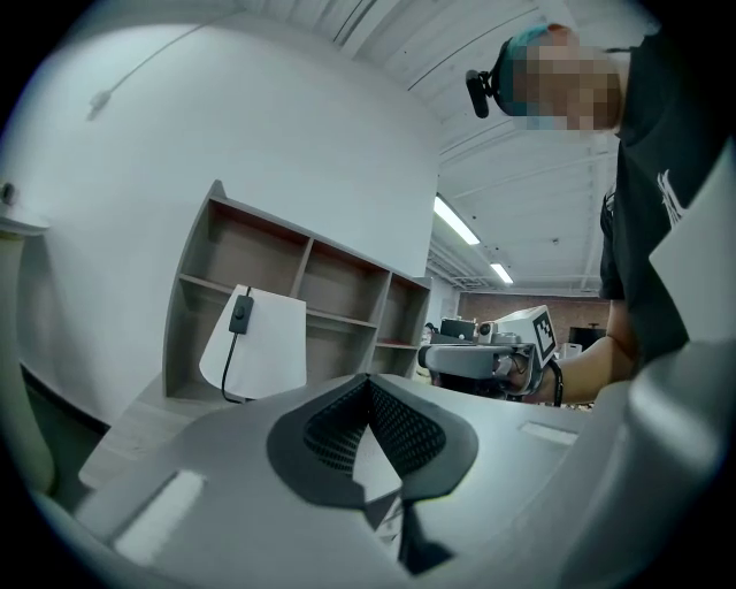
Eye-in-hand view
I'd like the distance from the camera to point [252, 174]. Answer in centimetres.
47.5 centimetres
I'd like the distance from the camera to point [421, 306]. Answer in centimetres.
77.1 centimetres
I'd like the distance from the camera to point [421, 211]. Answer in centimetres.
92.8 centimetres
